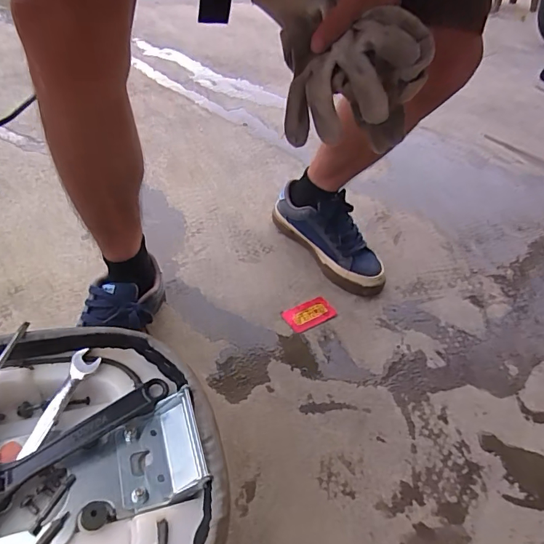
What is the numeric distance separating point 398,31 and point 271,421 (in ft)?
1.602

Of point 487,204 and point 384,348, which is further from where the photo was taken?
point 487,204

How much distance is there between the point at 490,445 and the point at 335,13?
1.912 ft

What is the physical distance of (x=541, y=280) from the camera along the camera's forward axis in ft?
2.989

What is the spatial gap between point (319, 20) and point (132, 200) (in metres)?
0.288

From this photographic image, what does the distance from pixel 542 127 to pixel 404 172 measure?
589 millimetres

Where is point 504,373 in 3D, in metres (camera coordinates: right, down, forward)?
(0.372, 0.163, 0.720)

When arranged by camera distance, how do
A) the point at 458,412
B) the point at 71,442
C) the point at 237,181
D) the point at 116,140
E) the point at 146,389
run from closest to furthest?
the point at 71,442
the point at 146,389
the point at 116,140
the point at 458,412
the point at 237,181

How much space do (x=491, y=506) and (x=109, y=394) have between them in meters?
0.496

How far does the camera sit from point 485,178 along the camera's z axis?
1.173 meters

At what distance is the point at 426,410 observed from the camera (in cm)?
65.4

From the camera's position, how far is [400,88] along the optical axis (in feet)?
1.496

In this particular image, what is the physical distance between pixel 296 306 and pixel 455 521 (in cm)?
38.1

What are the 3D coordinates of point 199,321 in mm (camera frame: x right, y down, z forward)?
(-121, 82, 717)

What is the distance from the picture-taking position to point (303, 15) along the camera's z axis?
0.451 metres

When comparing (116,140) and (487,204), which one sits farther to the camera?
(487,204)

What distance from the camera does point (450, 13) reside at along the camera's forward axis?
49.0cm

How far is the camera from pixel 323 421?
24.43 inches

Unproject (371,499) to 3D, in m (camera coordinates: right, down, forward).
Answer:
(0.125, 0.288, 0.555)

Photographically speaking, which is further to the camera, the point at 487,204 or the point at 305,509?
the point at 487,204

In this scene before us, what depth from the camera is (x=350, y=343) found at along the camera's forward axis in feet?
2.384

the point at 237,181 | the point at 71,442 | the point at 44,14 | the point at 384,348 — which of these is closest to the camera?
the point at 44,14

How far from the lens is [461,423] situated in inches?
25.28
